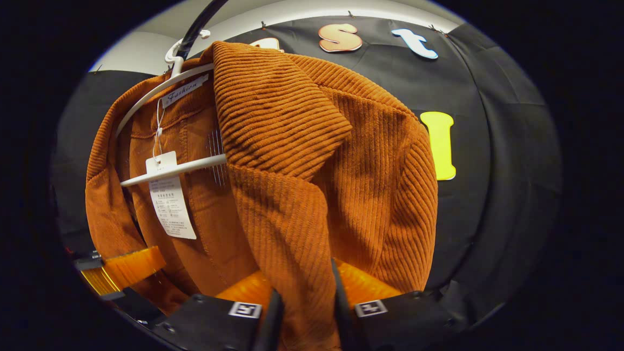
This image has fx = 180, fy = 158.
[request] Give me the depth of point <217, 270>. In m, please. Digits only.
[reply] 0.123
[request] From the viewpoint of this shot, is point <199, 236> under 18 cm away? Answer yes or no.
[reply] yes
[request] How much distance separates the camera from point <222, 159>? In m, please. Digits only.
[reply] 0.099
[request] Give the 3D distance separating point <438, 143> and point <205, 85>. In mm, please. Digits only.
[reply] 666
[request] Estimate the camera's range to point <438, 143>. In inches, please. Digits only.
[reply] 19.2
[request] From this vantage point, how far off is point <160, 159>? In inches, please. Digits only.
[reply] 4.1
